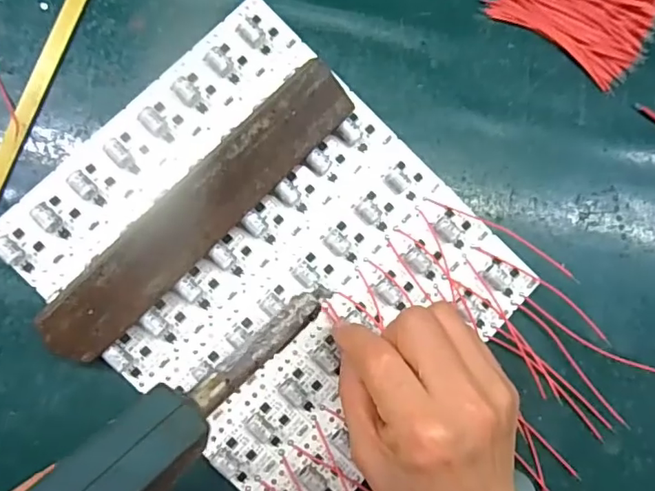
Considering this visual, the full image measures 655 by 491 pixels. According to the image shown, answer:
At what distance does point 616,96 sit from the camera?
34.8 cm

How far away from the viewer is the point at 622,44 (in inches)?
13.51

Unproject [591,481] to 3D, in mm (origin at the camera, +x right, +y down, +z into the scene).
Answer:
(152, 136, 311)

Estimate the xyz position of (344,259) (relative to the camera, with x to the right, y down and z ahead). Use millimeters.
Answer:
(9, 8, 308)

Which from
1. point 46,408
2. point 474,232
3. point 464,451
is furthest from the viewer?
point 474,232

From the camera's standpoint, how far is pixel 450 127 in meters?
0.328

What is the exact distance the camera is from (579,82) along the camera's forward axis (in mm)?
346

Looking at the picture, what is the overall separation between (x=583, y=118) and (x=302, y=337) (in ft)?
0.732

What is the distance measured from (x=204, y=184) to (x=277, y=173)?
41 millimetres

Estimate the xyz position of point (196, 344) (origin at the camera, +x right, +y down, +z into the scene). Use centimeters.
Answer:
(-7.2, 5.4, 29.2)

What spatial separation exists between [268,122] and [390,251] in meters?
0.100

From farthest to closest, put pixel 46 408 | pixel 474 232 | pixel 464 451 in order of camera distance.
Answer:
1. pixel 474 232
2. pixel 46 408
3. pixel 464 451

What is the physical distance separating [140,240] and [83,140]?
0.074 metres

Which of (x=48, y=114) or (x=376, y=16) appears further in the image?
(x=376, y=16)

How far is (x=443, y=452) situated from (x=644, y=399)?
0.179m

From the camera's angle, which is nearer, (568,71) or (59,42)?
(59,42)

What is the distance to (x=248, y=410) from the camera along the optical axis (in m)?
0.291

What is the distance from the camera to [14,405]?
275 mm

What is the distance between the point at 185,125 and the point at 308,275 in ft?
0.361

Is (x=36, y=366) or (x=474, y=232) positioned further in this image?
(x=474, y=232)

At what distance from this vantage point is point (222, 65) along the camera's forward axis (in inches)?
11.88

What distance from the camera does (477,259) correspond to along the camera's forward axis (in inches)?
12.54

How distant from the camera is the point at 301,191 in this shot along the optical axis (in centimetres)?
30.9
